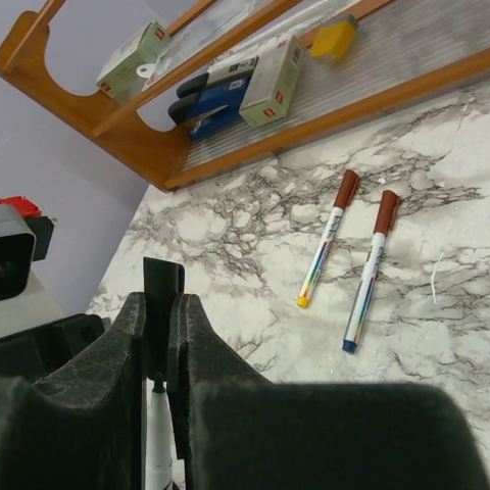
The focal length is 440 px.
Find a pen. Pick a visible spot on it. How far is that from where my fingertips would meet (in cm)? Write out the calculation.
Where the fingertips would meet: at (165, 302), depth ≈ 14.9 cm
Pen: at (388, 208), depth ≈ 37.1 cm
Forward = object depth - fingertip depth = 37.1 - 14.9 = 22.2 cm
Right of the fingertips ≈ 17.7 cm
Down from the fingertips ≈ -5.1 cm
Distance = sqrt(forward^2 + right^2 + down^2) = sqrt(22.2^2 + 17.7^2 + (-5.1)^2) = 28.8 cm
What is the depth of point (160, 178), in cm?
67.9
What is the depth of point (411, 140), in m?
0.397
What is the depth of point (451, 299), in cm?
30.5
